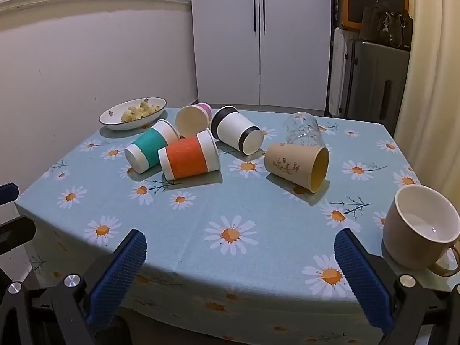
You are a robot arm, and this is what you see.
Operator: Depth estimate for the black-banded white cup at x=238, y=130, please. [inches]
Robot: Measured from the camera, the black-banded white cup at x=238, y=130 is 16.8 in away.
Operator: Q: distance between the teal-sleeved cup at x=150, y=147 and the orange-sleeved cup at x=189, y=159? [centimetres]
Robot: A string stretched from the teal-sleeved cup at x=150, y=147 to the orange-sleeved cup at x=189, y=159 would measure 8.6 cm.
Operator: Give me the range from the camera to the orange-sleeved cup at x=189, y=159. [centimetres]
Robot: From where the picture was taken, the orange-sleeved cup at x=189, y=159 is about 35.8 cm away.
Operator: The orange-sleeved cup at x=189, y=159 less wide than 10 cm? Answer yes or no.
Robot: Yes.
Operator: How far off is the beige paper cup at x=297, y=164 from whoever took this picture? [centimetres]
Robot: The z-distance from the camera to the beige paper cup at x=297, y=164 is 32.9 cm.
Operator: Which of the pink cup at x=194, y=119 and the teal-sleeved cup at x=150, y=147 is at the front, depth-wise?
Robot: Looking at the pink cup at x=194, y=119 and the teal-sleeved cup at x=150, y=147, what sits nearer the lens is the teal-sleeved cup.
